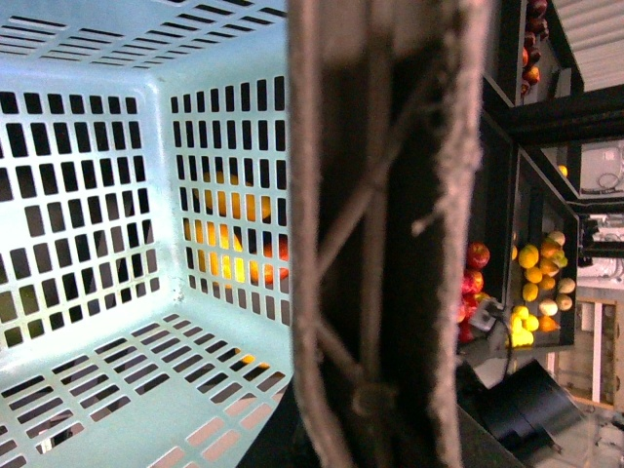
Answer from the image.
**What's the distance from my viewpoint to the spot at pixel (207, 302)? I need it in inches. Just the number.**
13.8

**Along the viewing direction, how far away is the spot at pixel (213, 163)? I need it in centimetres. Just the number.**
30.4

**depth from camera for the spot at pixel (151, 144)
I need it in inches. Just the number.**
12.6

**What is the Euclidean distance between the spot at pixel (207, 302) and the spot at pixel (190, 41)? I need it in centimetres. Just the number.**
21.3

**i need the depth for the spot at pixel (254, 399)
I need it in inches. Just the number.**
10.2

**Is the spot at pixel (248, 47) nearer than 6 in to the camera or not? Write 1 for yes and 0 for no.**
0

